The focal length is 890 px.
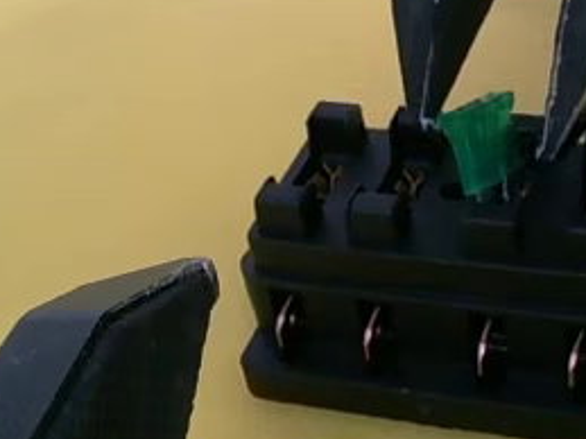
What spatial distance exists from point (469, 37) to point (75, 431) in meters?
0.099

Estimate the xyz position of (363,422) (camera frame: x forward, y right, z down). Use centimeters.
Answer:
(14.4, 1.2, 3.3)

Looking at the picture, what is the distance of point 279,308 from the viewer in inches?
5.83

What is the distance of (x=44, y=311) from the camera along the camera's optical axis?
83 mm

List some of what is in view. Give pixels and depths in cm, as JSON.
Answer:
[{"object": "fuse box", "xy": [458, 288], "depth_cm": 13.3}]

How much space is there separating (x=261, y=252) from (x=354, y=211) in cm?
1.9

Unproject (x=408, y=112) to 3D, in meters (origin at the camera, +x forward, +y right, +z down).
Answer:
(0.145, 0.019, -0.018)

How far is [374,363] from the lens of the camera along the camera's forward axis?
14.2 cm

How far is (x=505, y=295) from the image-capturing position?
13.0 centimetres

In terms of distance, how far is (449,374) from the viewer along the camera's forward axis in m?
0.139

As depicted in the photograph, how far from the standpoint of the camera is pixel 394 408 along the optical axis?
0.141 metres

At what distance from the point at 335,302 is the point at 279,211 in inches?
0.67

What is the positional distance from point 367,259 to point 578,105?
0.128 feet

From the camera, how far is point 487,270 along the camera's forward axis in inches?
5.04

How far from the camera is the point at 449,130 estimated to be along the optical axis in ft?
0.428
